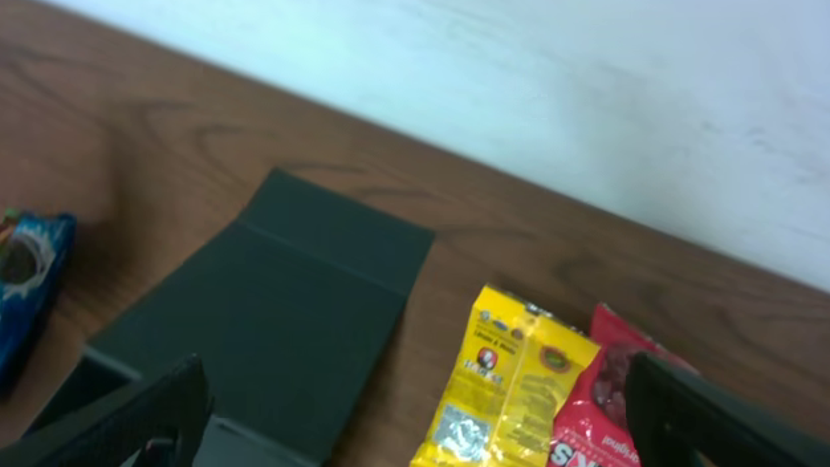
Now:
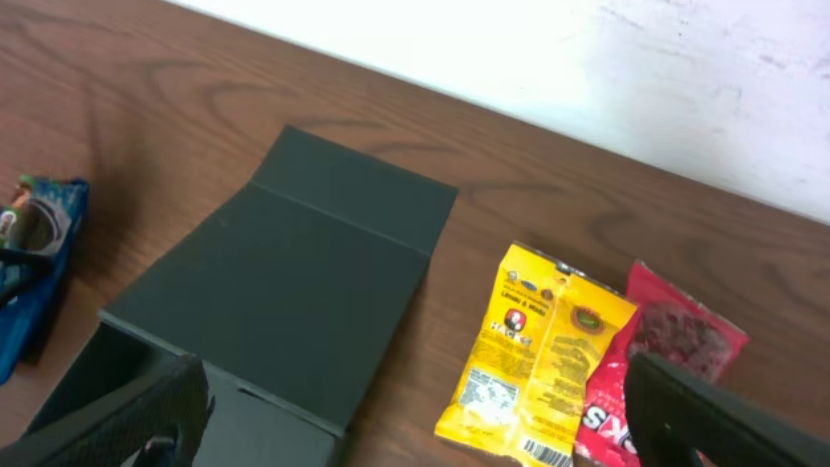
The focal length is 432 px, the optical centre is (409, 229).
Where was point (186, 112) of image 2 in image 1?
[176, 151]
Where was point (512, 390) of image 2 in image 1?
[483, 427]
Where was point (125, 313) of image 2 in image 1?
[108, 348]
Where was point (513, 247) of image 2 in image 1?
[486, 289]
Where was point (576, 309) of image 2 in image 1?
[544, 349]
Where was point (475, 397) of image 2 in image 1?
[448, 433]
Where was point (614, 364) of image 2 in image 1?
[579, 401]
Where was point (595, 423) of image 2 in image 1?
[563, 460]
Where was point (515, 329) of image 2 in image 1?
[487, 367]
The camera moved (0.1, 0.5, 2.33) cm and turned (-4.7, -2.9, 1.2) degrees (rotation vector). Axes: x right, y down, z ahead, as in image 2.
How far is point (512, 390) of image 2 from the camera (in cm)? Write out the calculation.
Same point in image 1: (483, 427)
Lens distortion: small
Corrected for the turn = (483, 427) rotated by (4.7, 2.9, -1.2) degrees = (507, 386)
Shift in x = 507 - 512 = -5 px, too small to triangulate
Estimated depth ≈ 33.4 cm
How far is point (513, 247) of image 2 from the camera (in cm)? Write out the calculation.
Same point in image 1: (486, 289)
Lens distortion: small
Corrected for the turn = (486, 289) rotated by (4.7, 2.9, -1.2) degrees = (509, 252)
Shift in y = 252 - 247 = 5 px, too small to triangulate
Estimated depth ≈ 36.7 cm
